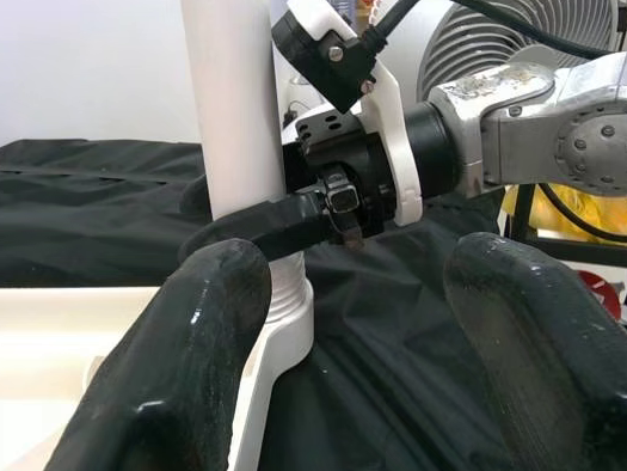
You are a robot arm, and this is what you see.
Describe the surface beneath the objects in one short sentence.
The surface is covered with a wrinkled black sheet.
distance the leg at (232, 75) and pixel (539, 173)
(in inches)
Approx. 6.2 in
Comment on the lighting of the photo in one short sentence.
The scene is brightly lit, with the pale areas at the left looking washed out.
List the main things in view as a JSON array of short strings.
["two dark gripper fingers", "silver and black robot arm with a gripper", "white post", "white tray-like object", "black sheet", "black cables", "grey ribbed round object", "yellow material"]
